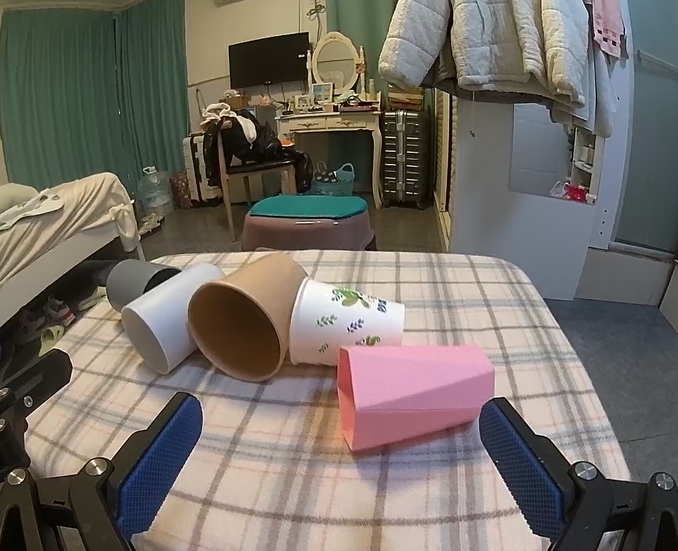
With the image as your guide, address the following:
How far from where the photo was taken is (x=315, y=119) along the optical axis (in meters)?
2.195

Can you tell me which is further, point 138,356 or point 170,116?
point 170,116

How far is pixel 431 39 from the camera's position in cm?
75.9

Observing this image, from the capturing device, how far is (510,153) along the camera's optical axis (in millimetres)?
1014

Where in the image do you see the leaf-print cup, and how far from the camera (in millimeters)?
(348, 324), 232 millimeters

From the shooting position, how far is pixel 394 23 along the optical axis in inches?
29.20

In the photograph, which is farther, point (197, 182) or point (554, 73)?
point (197, 182)

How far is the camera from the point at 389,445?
0.650 feet

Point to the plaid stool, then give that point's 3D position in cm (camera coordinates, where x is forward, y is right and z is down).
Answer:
[451,479], at (16.9, 7.0, 12.4)

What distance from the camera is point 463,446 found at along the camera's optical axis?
190mm

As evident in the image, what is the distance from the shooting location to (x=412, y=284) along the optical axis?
1.259 ft

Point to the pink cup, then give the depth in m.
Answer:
(413, 395), 0.174 m

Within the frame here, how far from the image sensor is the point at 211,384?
10.08 inches

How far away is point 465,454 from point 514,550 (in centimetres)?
7.6

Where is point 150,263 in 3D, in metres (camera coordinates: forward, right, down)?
(0.324, -0.205, -0.016)

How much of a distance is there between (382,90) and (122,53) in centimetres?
296.1

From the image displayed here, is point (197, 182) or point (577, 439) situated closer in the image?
point (577, 439)

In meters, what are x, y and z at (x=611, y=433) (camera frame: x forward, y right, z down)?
(0.170, 0.209, 0.116)

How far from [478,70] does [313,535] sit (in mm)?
1018

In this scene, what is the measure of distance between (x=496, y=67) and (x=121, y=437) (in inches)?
44.73
